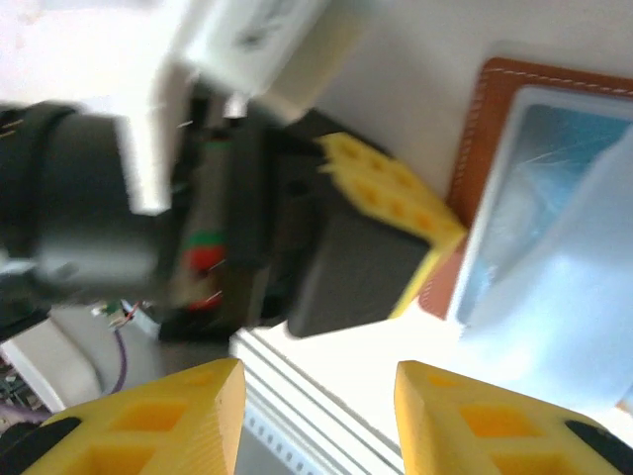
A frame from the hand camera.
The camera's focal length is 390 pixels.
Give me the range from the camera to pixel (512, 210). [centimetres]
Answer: 12.9 cm
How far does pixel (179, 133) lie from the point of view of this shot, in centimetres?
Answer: 9.4 cm
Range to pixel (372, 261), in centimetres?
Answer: 11.0 cm
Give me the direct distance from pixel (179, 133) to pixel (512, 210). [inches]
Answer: 4.2 in
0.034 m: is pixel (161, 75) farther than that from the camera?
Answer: Yep
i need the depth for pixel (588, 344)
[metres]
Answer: 0.128 m
